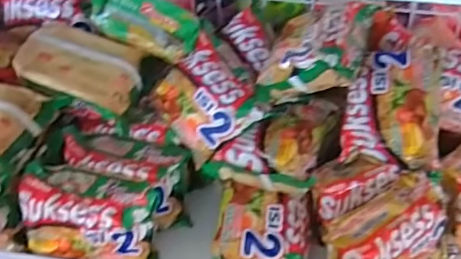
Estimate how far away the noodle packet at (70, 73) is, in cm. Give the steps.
Edges: (21, 44), (141, 88)
Physical size ≈ 15.3 cm
Size in pixels = √((141 - 21)² + (88 - 44)²) = 128 px
Focal length ≈ 510 px
Distance = focal length · physical size / size in pixels = 510 · 15.3 / 128 = 61.0 cm
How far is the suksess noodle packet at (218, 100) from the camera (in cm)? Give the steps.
Edges: (198, 33), (263, 117)
Physical size ≈ 12.5 cm
Size in pixels = √((263 - 198)² + (117 - 33)²) = 106 px
Distance = focal length · physical size / size in pixels = 510 · 12.5 / 106 = 60.1 cm
